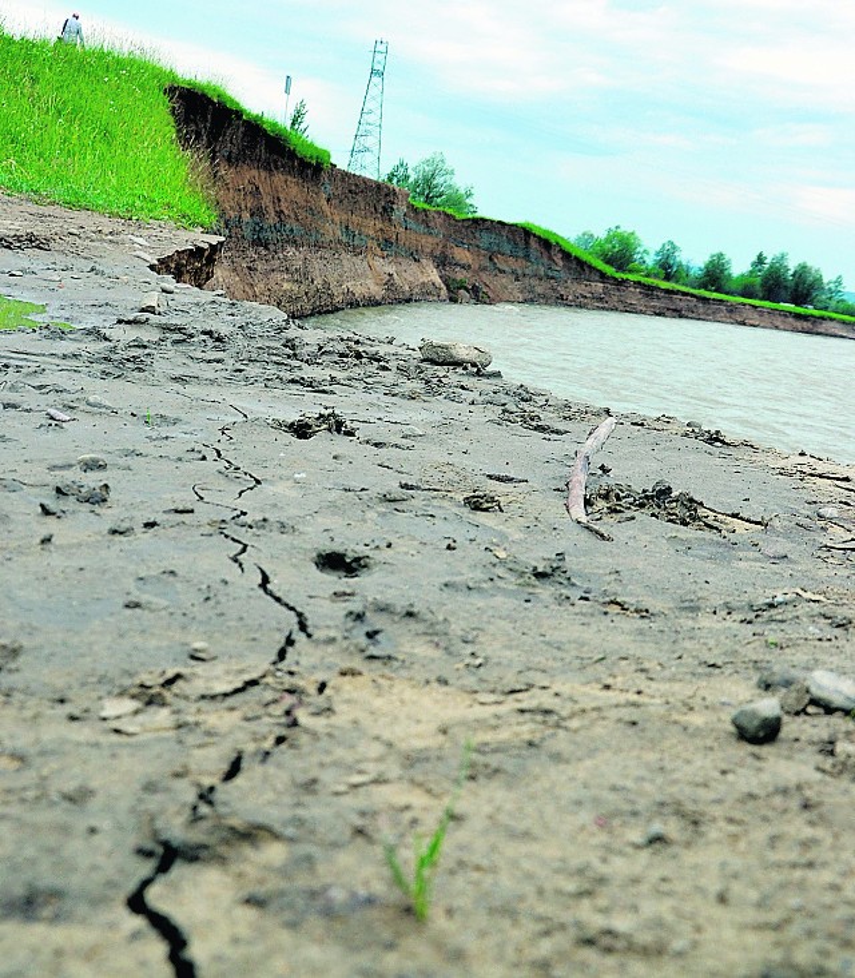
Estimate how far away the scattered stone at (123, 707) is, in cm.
188.1
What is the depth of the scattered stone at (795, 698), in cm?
210.9
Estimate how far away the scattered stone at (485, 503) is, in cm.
380.1
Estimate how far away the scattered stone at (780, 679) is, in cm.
227.0
